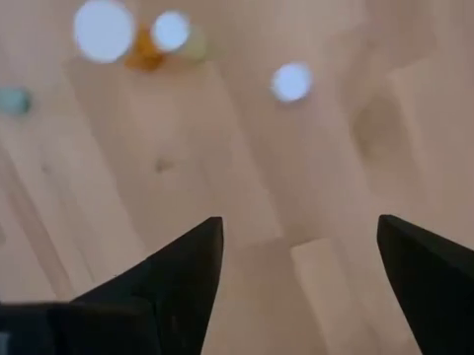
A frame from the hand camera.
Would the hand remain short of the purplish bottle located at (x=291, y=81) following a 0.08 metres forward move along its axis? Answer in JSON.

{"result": true}

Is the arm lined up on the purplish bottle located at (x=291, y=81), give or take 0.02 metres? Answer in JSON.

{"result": false}

